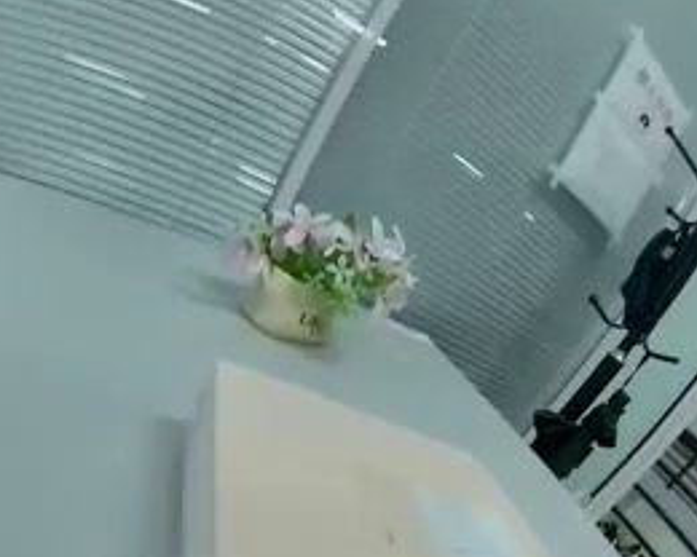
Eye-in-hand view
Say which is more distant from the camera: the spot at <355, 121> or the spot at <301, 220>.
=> spot at <355, 121>
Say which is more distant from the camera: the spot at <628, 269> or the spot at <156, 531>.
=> spot at <628, 269>
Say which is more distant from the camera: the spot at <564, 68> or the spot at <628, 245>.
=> spot at <628, 245>
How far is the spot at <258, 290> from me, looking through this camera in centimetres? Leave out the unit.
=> 49.8
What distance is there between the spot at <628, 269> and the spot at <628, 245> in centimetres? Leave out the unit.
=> 8.2
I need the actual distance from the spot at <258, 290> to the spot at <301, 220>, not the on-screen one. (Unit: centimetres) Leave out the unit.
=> 9.9
